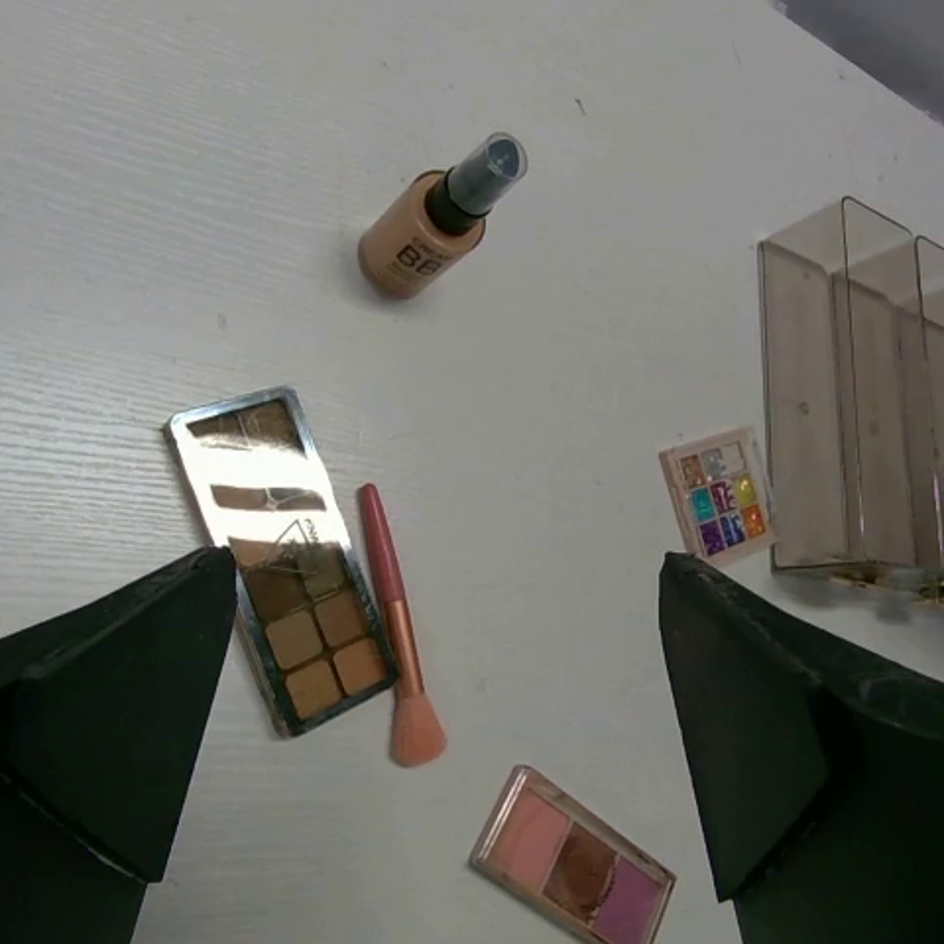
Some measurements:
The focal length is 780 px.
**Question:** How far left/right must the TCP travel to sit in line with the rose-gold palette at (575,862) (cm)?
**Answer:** 5 to the right

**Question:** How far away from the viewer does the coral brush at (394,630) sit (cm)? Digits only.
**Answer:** 32

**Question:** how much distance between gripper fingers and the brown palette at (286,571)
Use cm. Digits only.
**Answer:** 17

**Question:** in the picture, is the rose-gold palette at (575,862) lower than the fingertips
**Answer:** Yep

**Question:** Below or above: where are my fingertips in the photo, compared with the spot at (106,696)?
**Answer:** Above

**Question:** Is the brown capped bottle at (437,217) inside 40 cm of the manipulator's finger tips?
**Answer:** Yep

